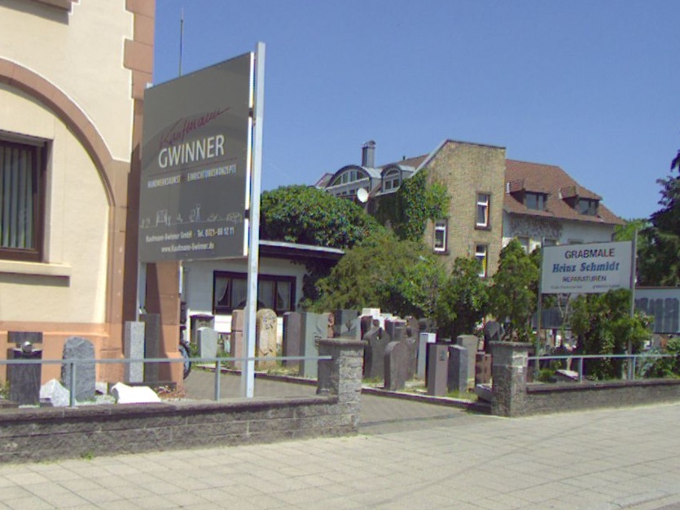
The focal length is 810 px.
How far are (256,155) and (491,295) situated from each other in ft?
40.9

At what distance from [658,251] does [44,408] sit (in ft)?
135

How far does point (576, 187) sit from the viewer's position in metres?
59.0

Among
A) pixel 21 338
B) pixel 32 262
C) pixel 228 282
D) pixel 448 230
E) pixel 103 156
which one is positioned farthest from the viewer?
pixel 448 230

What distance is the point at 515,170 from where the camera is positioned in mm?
59842

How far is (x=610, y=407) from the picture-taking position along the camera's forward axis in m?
14.1

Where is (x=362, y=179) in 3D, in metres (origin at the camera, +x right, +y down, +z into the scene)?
(1.28, -4.74, 55.53)

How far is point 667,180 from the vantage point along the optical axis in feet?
149

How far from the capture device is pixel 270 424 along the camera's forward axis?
853 centimetres

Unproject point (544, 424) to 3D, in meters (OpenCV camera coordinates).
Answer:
(2.63, 2.19, 11.40)

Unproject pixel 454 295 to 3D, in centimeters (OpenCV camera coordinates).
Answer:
(258, 95, 2021)

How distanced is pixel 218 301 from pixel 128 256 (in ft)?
52.9

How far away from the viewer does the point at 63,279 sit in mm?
10098

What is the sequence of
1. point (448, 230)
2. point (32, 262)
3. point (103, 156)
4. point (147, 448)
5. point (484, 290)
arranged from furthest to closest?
1. point (448, 230)
2. point (484, 290)
3. point (103, 156)
4. point (32, 262)
5. point (147, 448)

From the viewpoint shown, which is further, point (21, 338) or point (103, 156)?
point (103, 156)

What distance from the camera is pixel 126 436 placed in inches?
281

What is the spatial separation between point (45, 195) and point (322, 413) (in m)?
4.46

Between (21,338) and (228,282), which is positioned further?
(228,282)

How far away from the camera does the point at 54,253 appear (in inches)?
393

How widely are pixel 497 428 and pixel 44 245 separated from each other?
6.23 metres

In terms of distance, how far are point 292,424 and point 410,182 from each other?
42.4 m

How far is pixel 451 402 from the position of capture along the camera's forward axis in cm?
1313

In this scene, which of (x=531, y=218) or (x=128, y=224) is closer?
(x=128, y=224)
